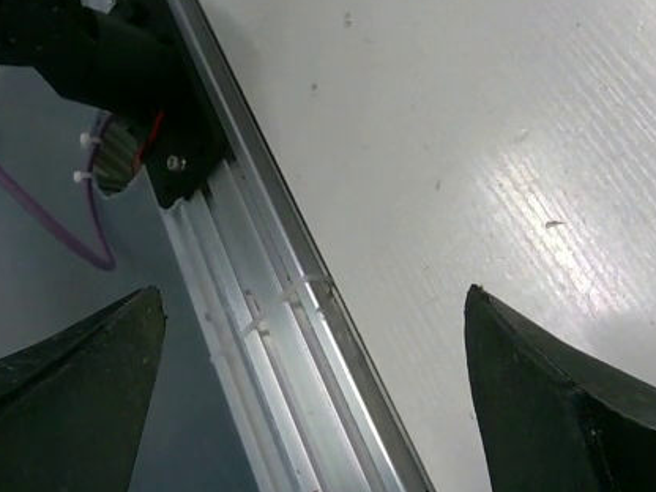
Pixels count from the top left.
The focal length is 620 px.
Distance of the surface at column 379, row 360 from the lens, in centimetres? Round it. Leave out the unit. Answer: 30
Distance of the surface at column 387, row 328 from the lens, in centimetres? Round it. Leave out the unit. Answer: 30
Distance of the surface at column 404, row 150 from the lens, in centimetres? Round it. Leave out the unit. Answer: 30
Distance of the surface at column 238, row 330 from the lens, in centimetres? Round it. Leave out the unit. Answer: 37
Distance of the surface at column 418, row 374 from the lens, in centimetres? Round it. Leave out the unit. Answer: 29
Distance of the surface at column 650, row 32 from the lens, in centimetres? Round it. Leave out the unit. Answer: 23
